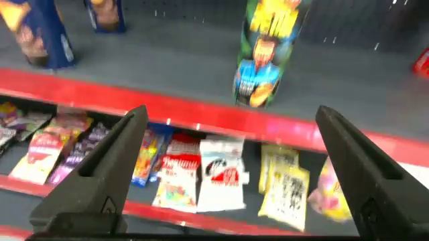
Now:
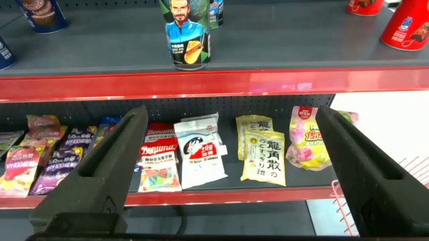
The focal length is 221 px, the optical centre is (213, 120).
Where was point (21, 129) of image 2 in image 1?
[48, 112]
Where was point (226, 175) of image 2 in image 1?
[244, 205]
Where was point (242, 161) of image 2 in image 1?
[262, 194]
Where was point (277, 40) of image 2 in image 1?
[340, 90]
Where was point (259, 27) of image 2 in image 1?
[319, 71]
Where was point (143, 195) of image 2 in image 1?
[158, 209]
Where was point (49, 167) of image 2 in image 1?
[70, 159]
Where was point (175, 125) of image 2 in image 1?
[201, 142]
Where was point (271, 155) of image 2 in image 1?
[293, 194]
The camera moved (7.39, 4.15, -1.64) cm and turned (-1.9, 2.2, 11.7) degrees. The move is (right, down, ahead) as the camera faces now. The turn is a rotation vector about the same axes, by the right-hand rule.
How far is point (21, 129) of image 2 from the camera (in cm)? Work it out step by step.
Match in image 1: (48, 112)
Lens distortion: small
Without the rotation = (48, 112) rotated by (1.9, -2.2, -11.7) degrees = (36, 140)
Parallax in x = 36 - 21 = 15 px
Pixels from centre = 36 - 213 = -177 px
Depth = (focal length * move right - pixels from centre * move ahead) / parallax = (221 * 7.39 - (-177) * (-1.64)) / 15 = (1633.19 - 290.28) / 15 = 1342.91 / 15 = 89.5 cm
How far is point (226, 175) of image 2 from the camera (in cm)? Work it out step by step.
Match in image 1: (244, 205)
Lens distortion: small
Without the rotation = (244, 205) rotated by (1.9, -2.2, -11.7) degrees = (251, 189)
Parallax in x = 251 - 226 = 25 px
Pixels from centre = 251 - 213 = 38 px
Depth = (focal length * move right - pixels from centre * move ahead) / parallax = (221 * 7.39 - 38 * (-1.64)) / 25 = (1633.19 - (-62.32)) / 25 = 1695.51 / 25 = 67.8 cm
